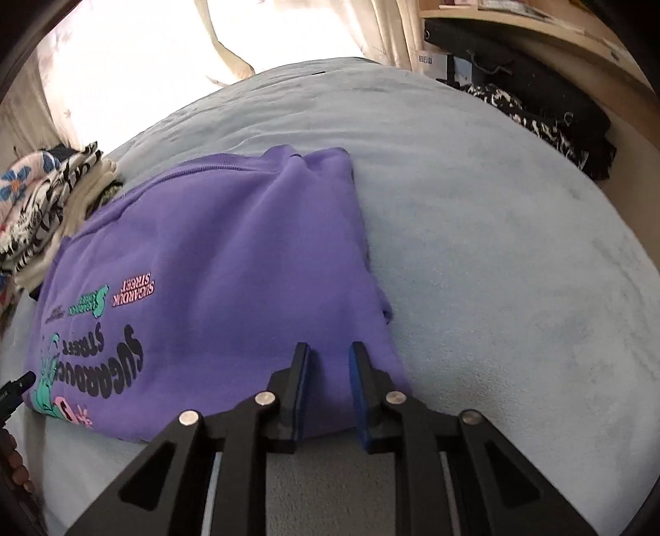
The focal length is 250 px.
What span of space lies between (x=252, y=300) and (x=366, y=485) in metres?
0.110

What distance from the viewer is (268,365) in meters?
0.117

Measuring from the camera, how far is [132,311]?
12.0cm

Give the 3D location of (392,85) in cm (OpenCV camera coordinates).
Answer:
(12.4, -40.5, 38.9)

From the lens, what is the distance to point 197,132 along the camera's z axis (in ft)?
1.399

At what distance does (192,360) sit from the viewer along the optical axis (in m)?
0.116

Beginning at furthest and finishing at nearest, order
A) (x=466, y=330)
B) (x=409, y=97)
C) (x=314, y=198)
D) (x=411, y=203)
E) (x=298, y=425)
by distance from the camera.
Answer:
1. (x=409, y=97)
2. (x=411, y=203)
3. (x=314, y=198)
4. (x=466, y=330)
5. (x=298, y=425)

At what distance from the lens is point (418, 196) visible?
18.9 centimetres

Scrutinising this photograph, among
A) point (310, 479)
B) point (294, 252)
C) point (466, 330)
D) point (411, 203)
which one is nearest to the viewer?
point (310, 479)

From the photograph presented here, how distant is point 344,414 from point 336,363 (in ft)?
0.080

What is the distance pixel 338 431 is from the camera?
0.104 metres

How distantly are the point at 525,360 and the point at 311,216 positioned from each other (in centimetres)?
15.2

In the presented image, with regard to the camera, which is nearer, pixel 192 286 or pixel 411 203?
pixel 192 286

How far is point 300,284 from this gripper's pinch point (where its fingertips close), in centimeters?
4.0

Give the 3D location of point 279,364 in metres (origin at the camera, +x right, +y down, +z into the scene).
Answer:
(-0.025, 0.039, 0.117)

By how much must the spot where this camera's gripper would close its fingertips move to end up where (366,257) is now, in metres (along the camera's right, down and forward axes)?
(0.021, -0.052, 0.026)

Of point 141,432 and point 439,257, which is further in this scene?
point 439,257

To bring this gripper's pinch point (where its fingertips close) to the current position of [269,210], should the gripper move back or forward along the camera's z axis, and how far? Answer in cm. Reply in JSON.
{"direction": "forward", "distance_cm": 2.6}

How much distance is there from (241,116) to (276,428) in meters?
0.542

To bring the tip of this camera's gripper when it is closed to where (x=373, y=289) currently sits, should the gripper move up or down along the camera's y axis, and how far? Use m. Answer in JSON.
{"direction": "up", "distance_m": 0.033}

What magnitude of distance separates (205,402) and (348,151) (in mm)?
264

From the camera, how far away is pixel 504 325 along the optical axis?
0.116 meters

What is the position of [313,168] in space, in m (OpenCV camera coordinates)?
(-0.016, -0.105, 0.215)

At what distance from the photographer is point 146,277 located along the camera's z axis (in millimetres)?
126

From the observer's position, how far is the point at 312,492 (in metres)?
0.089

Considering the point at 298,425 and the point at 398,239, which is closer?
the point at 298,425

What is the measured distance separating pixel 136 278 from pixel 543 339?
9.87 inches
